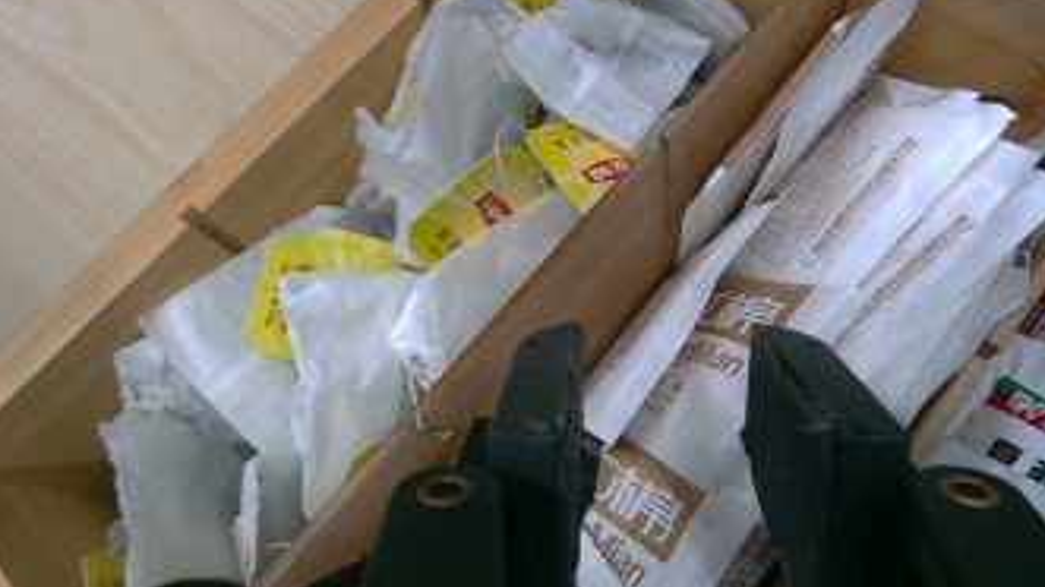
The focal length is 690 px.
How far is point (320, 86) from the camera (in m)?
0.15
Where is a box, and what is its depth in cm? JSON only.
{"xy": [1030, 33], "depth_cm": 14.0}
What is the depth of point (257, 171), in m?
0.15
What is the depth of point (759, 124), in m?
0.15
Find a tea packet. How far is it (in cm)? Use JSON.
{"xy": [475, 279], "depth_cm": 15.0}
